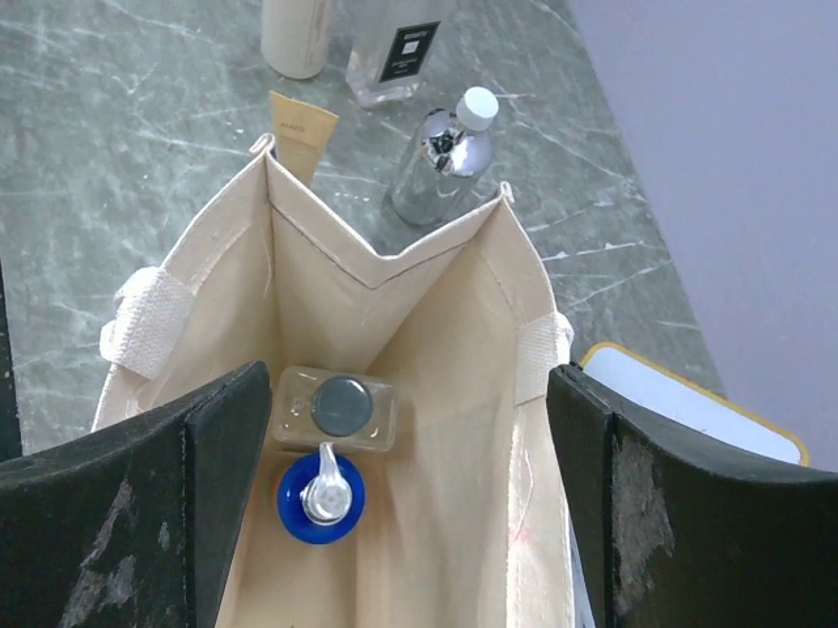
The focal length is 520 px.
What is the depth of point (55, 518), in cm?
6.0
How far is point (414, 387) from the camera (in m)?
0.368
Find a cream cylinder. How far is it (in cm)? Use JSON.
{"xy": [295, 25], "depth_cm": 49.1}
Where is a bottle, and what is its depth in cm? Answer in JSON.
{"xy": [447, 157], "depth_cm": 45.4}
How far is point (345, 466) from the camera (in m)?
0.326
